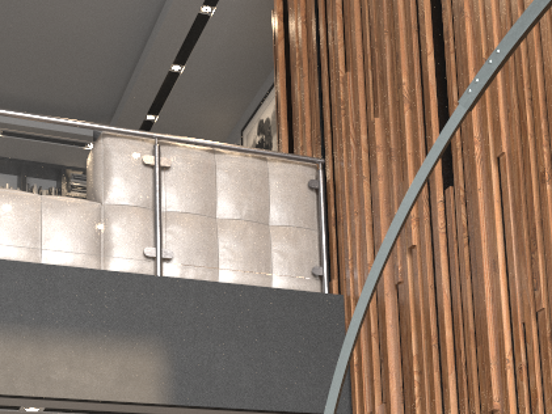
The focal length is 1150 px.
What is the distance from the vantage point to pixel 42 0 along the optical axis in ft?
27.0

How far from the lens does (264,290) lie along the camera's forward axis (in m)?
5.46

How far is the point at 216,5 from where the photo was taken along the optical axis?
26.0 feet

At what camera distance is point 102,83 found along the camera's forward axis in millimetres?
9172

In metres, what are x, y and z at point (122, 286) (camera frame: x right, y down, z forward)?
(-0.68, 0.35, 5.22)

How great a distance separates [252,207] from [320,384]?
3.06ft

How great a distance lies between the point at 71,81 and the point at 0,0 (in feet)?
3.47

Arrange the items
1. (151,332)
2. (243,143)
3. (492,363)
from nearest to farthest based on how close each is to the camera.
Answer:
(492,363), (151,332), (243,143)

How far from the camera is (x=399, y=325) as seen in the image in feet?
16.5

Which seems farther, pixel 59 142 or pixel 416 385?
pixel 59 142

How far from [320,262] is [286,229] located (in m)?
0.24

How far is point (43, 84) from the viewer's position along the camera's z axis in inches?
361

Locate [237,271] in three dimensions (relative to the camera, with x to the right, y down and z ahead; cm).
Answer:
(-18, 31, 557)

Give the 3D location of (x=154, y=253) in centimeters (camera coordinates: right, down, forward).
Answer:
(-56, 22, 542)

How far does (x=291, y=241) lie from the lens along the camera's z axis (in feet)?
18.7

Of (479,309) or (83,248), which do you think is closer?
(479,309)

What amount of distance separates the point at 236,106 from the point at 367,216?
380 cm

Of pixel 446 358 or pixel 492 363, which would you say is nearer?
pixel 492 363

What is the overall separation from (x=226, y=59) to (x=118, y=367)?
3.86m

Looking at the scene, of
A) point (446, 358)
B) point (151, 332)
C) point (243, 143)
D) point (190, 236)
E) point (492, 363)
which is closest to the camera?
point (492, 363)

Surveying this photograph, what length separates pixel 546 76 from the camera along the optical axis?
4138 mm

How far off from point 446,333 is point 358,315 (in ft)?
9.89

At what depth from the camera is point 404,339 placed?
493 centimetres
